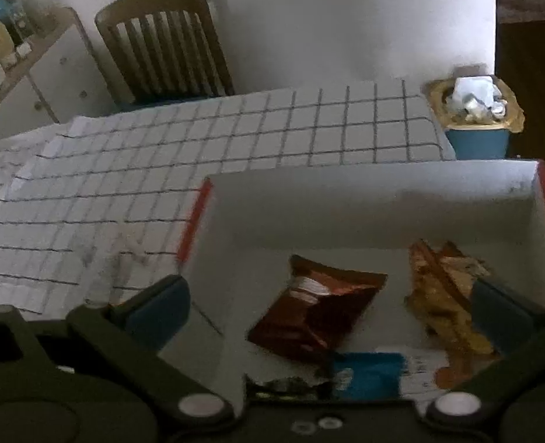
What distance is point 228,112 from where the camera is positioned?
61.3 centimetres

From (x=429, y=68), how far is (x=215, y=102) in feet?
2.767

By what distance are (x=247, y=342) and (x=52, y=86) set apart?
3.632ft

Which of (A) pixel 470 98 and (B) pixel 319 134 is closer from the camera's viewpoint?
(B) pixel 319 134

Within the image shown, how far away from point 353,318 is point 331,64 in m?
1.072

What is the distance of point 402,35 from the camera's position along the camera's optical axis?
1130 millimetres

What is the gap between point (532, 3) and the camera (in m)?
1.921

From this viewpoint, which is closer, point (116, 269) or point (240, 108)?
point (116, 269)

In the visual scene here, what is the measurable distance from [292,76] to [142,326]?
1301 mm

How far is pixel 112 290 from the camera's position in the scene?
0.454 metres

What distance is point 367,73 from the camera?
125.5 centimetres

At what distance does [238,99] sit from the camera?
2.055 ft

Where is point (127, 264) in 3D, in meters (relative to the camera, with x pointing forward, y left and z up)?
(0.481, 0.168, -0.051)

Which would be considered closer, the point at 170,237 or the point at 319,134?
the point at 170,237

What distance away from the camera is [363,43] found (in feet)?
3.861

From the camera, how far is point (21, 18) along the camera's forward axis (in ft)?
3.691

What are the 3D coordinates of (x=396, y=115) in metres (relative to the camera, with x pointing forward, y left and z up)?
(0.508, -0.152, 0.130)

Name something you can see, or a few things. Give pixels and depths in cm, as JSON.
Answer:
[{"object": "wooden chair", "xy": [165, 44], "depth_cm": 123.4}, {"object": "checked tablecloth", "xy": [223, 143], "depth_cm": 56.8}, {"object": "blue bin", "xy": [478, 114], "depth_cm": 108.6}, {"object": "blue-and-white bag", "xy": [370, 373], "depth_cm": 28.8}, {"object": "brown snack bag", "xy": [317, 306], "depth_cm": 32.2}, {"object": "orange chip bag", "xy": [446, 282], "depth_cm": 26.8}]
